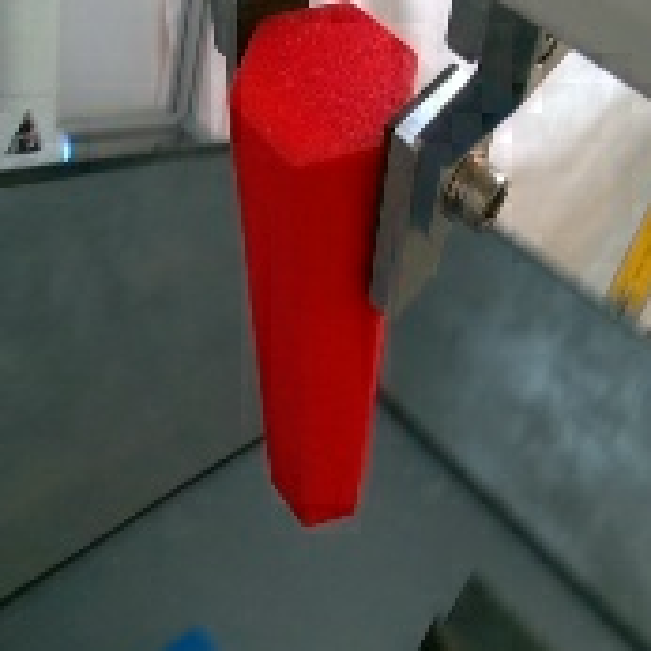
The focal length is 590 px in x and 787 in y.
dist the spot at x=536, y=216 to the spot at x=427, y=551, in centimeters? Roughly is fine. ~38 cm
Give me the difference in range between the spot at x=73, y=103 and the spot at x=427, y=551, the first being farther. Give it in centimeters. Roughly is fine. My estimate is 43 cm.
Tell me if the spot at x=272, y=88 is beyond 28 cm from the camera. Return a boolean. false
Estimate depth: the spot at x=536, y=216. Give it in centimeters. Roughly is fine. The depth is 77 cm.
